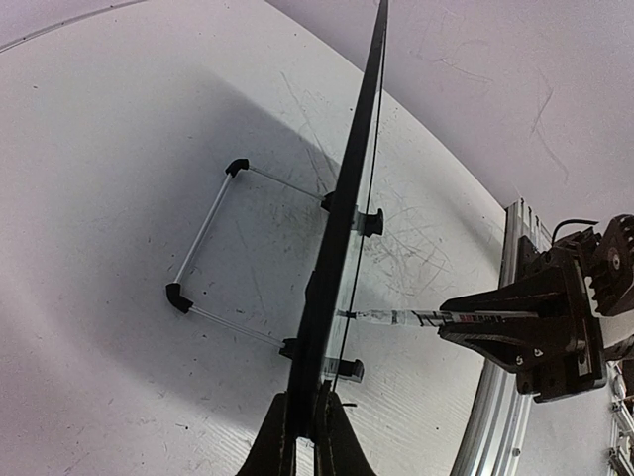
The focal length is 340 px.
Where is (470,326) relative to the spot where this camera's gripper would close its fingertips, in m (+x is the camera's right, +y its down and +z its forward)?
(0.092, 0.003, 0.080)

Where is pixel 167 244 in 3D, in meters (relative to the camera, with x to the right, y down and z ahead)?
(-0.116, 0.010, 0.261)

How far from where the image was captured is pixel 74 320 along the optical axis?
0.650 ft

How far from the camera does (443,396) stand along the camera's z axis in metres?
0.313

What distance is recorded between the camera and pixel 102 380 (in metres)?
0.190

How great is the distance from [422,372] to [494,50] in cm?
50.8

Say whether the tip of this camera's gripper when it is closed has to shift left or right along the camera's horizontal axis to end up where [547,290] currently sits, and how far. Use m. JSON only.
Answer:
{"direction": "right", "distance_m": 0.141}

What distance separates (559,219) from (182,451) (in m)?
0.721

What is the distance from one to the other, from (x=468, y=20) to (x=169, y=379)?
2.066 ft

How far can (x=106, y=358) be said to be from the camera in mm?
198

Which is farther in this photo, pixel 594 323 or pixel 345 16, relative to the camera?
pixel 345 16

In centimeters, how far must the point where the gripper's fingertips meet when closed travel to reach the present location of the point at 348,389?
20.1

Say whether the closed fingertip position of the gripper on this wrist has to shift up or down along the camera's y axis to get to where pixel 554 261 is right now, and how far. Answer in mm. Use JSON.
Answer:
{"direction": "up", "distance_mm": 33}

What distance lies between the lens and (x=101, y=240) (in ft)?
0.769

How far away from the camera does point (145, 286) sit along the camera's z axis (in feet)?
0.777

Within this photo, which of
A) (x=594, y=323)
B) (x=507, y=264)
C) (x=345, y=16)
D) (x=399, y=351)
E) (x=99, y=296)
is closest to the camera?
(x=594, y=323)

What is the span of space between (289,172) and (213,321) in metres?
0.182

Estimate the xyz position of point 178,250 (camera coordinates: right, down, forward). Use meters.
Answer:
(-0.107, 0.015, 0.264)

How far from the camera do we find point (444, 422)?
0.975ft

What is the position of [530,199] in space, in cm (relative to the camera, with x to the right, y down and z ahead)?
(44.1, -6.3, 57.0)

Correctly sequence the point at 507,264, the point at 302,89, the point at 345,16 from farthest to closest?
the point at 345,16
the point at 507,264
the point at 302,89

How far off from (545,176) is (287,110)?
0.491 meters

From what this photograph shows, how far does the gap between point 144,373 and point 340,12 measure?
2.089ft

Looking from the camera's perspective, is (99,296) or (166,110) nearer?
(99,296)

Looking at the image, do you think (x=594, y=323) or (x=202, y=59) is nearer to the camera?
(x=594, y=323)

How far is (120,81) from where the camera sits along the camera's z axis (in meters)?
0.312

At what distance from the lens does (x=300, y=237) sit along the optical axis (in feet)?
1.071
